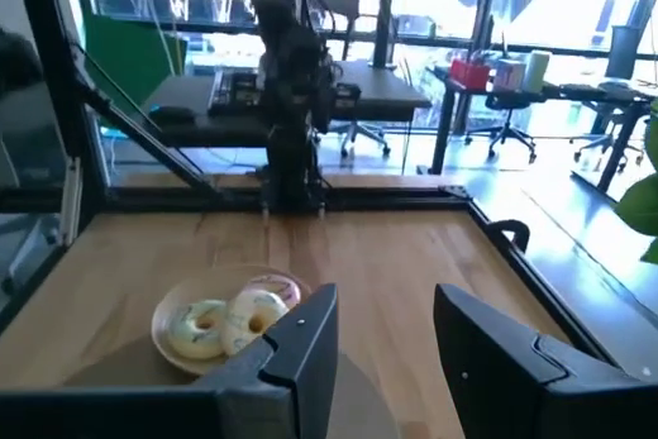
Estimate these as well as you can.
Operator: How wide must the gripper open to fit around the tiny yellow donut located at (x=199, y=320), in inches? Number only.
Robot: 2.6
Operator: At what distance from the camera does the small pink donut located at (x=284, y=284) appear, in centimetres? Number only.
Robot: 55.7
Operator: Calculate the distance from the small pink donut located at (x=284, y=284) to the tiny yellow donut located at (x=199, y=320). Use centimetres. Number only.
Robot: 11.7
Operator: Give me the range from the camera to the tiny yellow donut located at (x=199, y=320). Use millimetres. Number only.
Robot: 495
